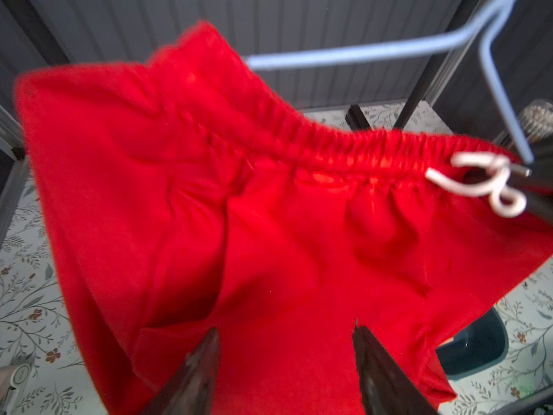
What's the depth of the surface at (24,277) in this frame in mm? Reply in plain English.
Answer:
The camera depth at the surface at (24,277) is 422 millimeters.
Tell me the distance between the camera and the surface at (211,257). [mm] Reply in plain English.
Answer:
The distance from the camera to the surface at (211,257) is 159 millimeters.
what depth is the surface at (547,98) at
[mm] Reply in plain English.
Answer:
Relative to the camera, the surface at (547,98) sits at a depth of 494 millimeters.
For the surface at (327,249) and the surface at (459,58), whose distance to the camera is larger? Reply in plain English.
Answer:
Of the surface at (327,249) and the surface at (459,58), the one farther from the camera is the surface at (459,58).
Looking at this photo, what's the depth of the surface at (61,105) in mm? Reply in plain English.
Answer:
The depth of the surface at (61,105) is 118 millimeters.
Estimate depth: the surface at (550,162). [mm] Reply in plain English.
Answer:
The distance from the camera to the surface at (550,162) comes out to 127 millimeters.
